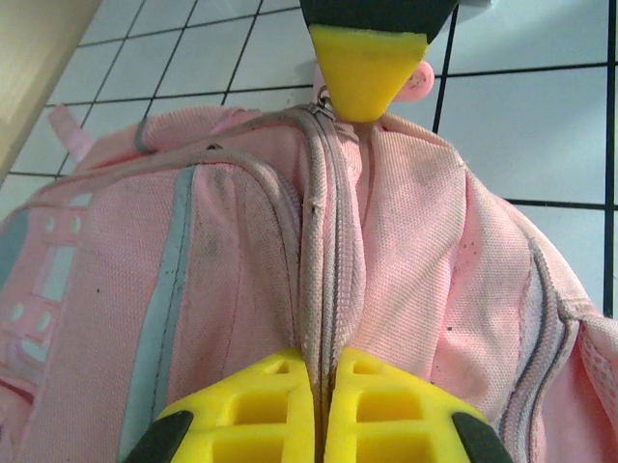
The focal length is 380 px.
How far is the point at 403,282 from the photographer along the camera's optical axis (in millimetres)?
106

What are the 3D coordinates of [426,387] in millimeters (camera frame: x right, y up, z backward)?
(23, -29, -73)

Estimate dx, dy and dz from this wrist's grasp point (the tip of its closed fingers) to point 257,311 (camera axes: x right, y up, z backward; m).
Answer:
(-0.016, 0.012, -0.016)

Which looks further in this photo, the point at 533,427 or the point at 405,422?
the point at 533,427

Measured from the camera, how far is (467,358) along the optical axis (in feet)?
0.373

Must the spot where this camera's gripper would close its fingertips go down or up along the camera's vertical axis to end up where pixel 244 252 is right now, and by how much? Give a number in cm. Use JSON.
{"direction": "up", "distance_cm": 2.9}

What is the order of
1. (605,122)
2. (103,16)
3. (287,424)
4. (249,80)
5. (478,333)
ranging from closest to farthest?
(287,424) < (478,333) < (605,122) < (249,80) < (103,16)

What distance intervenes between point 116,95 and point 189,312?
0.410 m

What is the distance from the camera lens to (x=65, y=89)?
494 mm

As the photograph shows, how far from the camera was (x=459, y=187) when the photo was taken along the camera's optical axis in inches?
4.58

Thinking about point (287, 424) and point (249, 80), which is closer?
point (287, 424)

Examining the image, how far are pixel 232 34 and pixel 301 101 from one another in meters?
0.144

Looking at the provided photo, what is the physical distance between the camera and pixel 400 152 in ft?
0.400

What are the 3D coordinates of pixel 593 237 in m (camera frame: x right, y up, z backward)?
(0.156, -0.002, -0.206)

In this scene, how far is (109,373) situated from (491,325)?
0.434 feet

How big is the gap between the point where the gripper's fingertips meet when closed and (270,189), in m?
0.051

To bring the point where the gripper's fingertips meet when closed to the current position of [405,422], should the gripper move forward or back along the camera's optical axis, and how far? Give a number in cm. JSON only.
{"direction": "back", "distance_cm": 3.2}

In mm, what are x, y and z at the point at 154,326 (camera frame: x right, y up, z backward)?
(-53, -32, -132)

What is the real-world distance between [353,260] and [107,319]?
10.1cm

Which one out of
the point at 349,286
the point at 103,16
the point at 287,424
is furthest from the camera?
the point at 103,16

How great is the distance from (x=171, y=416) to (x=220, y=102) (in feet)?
1.136

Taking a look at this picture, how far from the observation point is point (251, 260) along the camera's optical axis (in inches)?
4.45

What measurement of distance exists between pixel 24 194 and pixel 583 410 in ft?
1.750

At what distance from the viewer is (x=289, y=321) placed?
0.099 metres

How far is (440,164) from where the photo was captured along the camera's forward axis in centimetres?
11.8

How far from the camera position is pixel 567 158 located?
8.92 inches
